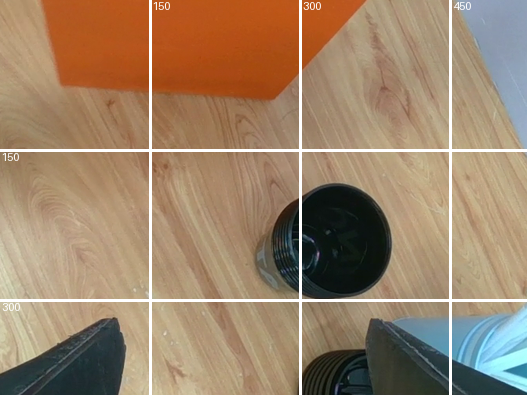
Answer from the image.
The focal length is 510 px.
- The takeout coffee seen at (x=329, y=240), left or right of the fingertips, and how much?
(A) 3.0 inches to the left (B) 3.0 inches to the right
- (B) 3.0 inches to the right
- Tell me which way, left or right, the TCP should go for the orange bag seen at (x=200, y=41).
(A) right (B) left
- (B) left
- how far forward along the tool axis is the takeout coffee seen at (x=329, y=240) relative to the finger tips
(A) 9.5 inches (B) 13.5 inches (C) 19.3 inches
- (A) 9.5 inches
